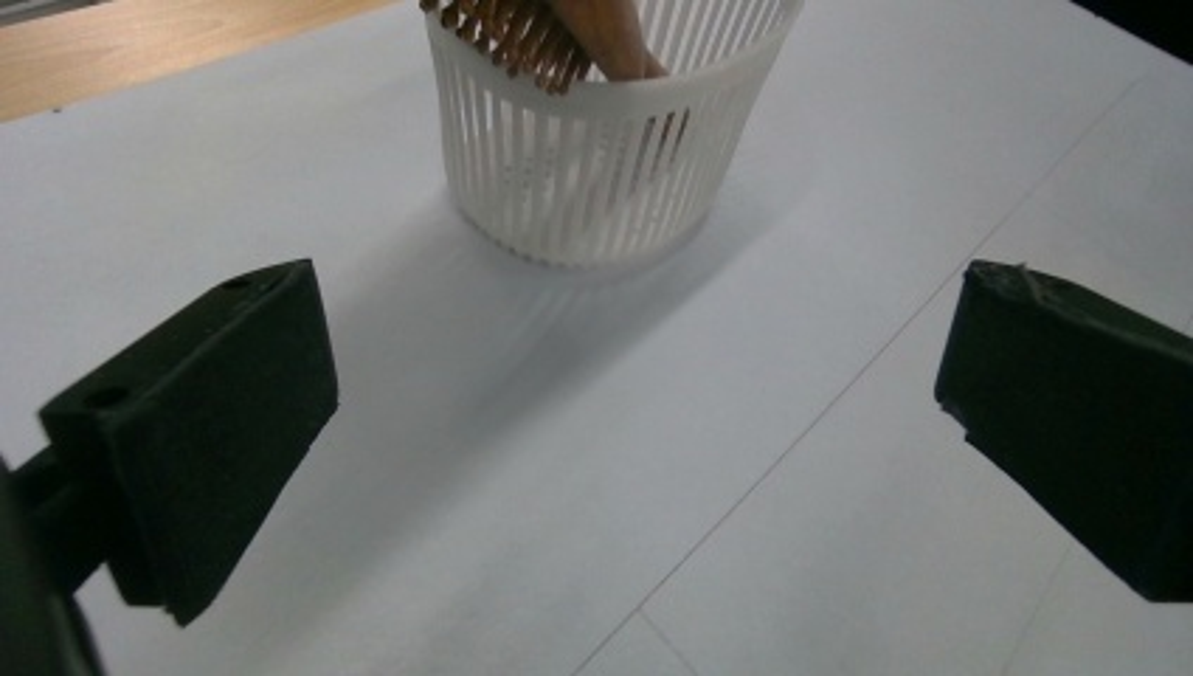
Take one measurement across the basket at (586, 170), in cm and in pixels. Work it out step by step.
Real span ~ 11.3 cm
Opposite edges: (441, 145), (745, 125)
Apparent span = sqrt((745 - 441)**2 + (145 - 125)**2) = 305 px
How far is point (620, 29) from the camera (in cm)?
15.4
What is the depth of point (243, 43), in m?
0.315
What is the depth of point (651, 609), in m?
0.186
